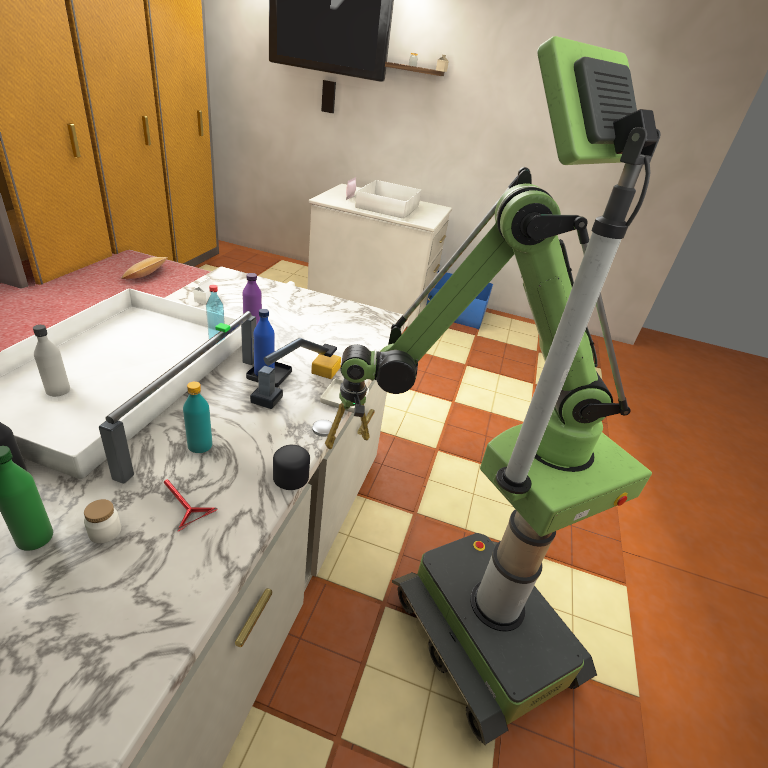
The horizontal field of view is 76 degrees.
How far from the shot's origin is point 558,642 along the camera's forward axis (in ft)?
5.503

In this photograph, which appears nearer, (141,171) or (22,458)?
(22,458)

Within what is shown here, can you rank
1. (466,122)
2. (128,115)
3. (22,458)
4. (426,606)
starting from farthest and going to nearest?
(466,122) > (128,115) > (426,606) > (22,458)

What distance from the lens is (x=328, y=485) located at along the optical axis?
170.7 centimetres

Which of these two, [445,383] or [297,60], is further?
[297,60]

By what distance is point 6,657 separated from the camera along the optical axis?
883 mm

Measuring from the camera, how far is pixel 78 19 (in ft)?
8.818

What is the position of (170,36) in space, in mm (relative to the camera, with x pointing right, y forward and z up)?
(-1449, 3329, 2359)

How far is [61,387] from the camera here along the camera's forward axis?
144.8 cm

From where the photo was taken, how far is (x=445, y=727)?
1637 millimetres

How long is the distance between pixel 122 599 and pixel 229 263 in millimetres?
3927

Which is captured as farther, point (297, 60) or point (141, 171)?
point (297, 60)

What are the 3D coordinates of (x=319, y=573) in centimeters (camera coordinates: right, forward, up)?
(-26.9, 204.1, -78.9)

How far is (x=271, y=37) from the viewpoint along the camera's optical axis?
12.254 ft

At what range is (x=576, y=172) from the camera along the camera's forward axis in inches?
145.84

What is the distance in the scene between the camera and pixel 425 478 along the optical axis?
2.580 metres

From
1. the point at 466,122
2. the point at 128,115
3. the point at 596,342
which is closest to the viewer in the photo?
the point at 128,115

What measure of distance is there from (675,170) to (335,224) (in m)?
2.479

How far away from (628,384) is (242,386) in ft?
10.112

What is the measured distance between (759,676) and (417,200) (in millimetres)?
3393

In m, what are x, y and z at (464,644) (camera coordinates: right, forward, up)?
(0.279, 1.698, -0.902)

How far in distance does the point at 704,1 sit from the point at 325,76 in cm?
258.9

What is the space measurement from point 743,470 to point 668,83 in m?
2.571
